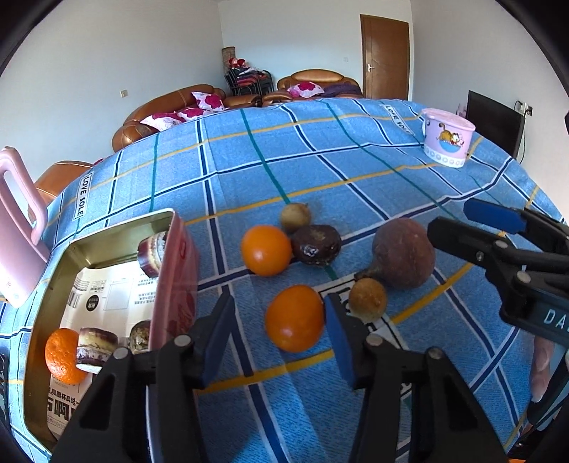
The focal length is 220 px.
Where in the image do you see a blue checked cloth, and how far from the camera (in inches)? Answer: <320, 150>, 11.4 inches
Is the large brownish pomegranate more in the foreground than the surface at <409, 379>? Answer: no
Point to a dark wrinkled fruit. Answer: <315, 245>
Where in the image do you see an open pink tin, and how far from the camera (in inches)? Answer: <174, 285>, 4.7 inches
